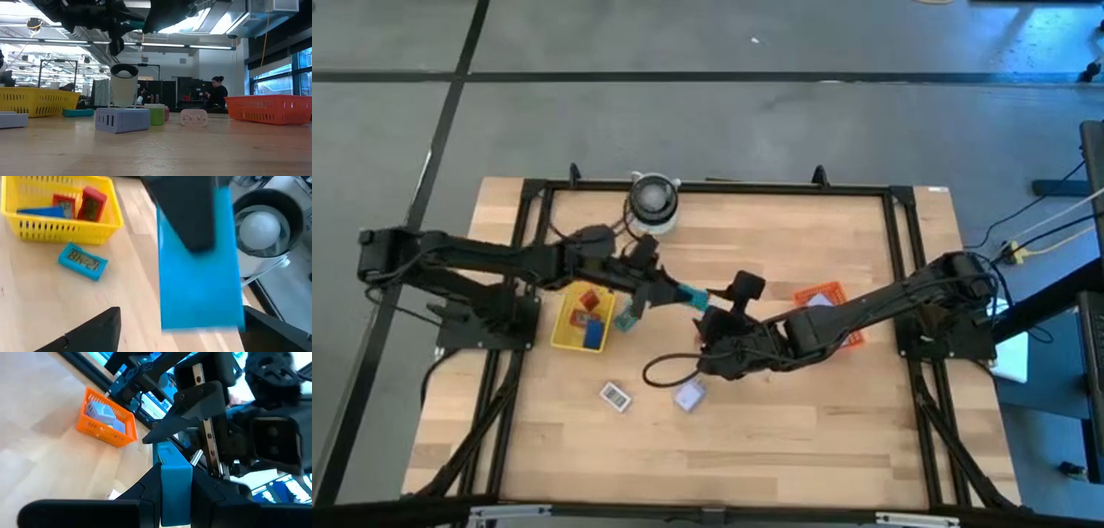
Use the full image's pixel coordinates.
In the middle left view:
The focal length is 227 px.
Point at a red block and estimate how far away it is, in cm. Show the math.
Pixel: (92, 204)
Edge pixels: (82, 202), (103, 207)
Size in pixels = √((103 − 82)² + (207 − 202)²) = 22 px
Actual size ≈ 3.3 cm
Depth = focal length × actual size ÷ size in pixels = 227 × 3.3 ÷ 22 = 34.0 cm
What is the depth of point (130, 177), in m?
0.515
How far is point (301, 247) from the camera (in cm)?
287.2
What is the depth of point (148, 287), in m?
0.370
